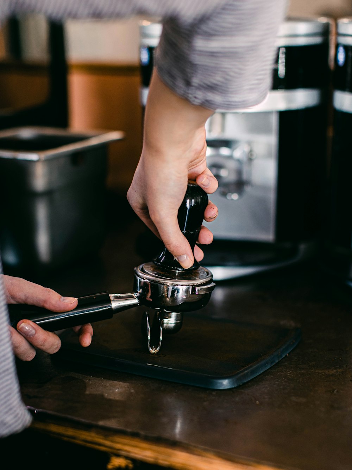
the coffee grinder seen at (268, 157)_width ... 24.6 cm
